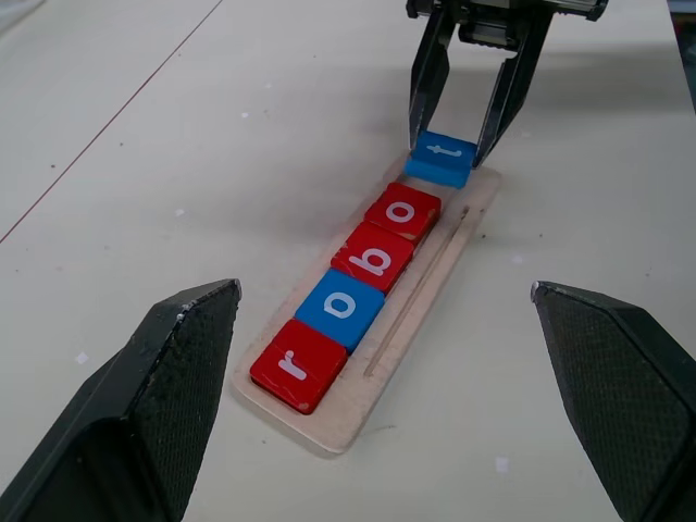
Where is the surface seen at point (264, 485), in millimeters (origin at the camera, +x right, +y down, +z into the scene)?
(-30, 81, 155)

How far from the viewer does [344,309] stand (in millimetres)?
188

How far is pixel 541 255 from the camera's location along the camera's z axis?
204mm

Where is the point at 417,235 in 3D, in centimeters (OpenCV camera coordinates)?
(3.4, -1.4, 20.6)

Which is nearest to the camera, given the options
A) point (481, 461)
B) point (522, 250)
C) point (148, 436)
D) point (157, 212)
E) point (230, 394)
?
point (148, 436)

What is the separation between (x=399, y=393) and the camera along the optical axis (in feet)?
0.563

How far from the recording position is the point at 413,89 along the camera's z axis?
22.3cm

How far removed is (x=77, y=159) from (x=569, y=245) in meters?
0.297

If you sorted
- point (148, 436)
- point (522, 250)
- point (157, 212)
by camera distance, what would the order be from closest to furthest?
point (148, 436) < point (522, 250) < point (157, 212)

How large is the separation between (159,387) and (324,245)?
158 millimetres

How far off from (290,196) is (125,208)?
0.097 m

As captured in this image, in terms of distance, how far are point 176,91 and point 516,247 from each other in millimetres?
260

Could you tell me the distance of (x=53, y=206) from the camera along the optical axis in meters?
0.251

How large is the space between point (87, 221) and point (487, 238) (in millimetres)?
221

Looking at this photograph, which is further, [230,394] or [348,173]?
[348,173]

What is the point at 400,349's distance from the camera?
18.0 cm

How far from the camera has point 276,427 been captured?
16.7 cm

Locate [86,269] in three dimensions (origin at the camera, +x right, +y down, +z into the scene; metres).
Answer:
(-0.136, 0.003, 0.222)

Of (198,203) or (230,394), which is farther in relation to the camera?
(198,203)

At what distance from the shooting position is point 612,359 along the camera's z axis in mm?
74

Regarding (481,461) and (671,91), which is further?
(671,91)

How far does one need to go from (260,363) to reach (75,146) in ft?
0.713

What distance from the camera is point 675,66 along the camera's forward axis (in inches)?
11.06
